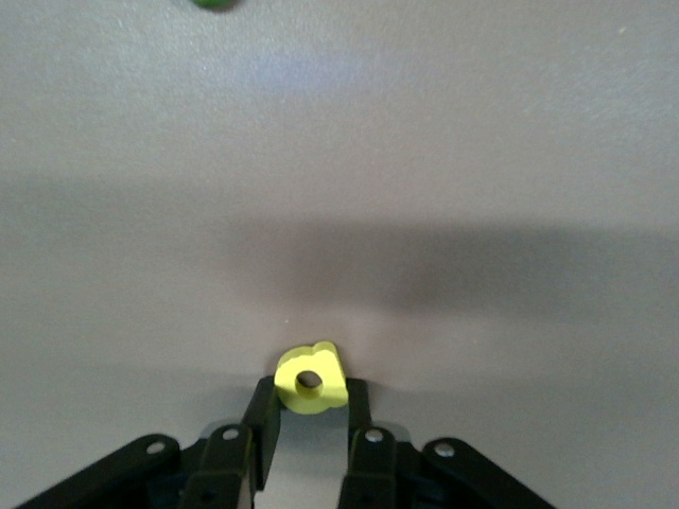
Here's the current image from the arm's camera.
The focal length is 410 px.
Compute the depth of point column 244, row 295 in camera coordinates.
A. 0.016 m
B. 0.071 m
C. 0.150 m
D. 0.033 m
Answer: C
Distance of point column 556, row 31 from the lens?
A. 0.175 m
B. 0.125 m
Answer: B
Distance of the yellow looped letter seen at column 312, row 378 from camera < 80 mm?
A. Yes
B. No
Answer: B
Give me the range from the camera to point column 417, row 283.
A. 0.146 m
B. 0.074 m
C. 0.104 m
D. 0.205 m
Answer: A
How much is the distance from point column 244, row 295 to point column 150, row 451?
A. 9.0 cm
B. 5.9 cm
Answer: B
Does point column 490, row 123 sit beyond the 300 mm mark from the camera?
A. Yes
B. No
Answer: B
